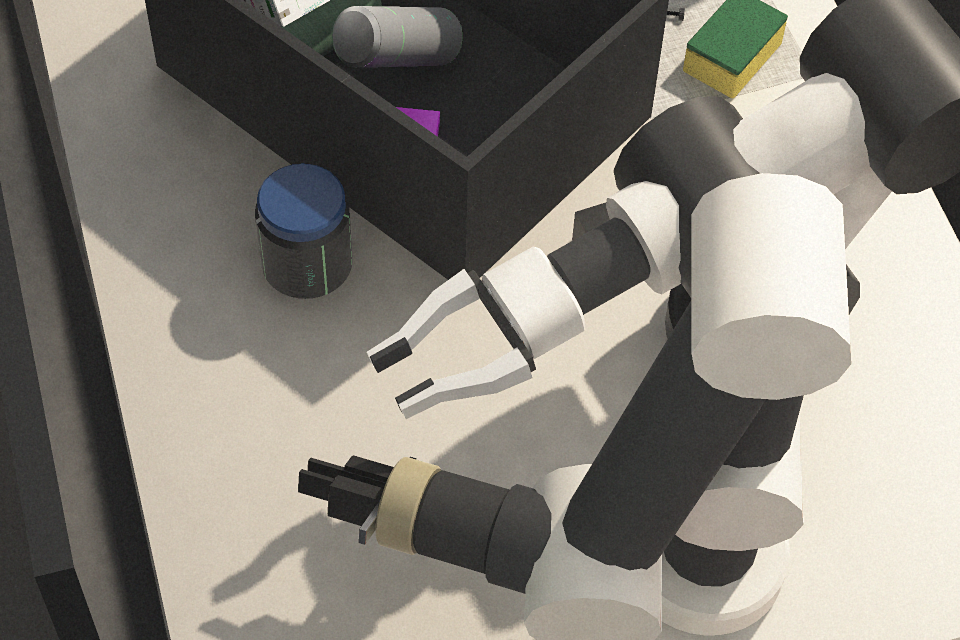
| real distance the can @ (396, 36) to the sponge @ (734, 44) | 0.3 m. |
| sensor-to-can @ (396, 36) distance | 1.7 m. |
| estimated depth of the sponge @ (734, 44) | 1.8 m. |
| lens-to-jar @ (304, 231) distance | 1.6 m. |
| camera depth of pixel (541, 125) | 1.6 m. |
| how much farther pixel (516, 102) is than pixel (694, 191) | 0.4 m. |
